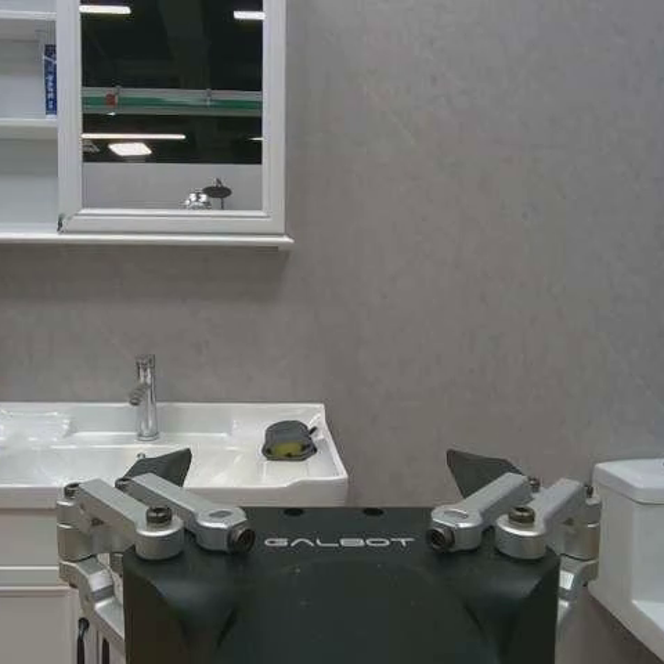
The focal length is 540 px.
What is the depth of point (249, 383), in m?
1.279
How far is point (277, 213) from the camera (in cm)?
114.0
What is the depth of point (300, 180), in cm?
124.6
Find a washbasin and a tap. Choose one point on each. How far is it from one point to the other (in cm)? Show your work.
Washbasin: pixel (53, 446), depth ≈ 114.7 cm
Tap: pixel (141, 397), depth ≈ 109.3 cm
Gap across the image ≈ 23.4 cm
Depth gap = 114.7 - 109.3 = 5.4 cm
Distance = sqrt(gap across the image^2 + depth gap^2) = sqrt(23.4^2 + 5.4^2) = 24.0 cm
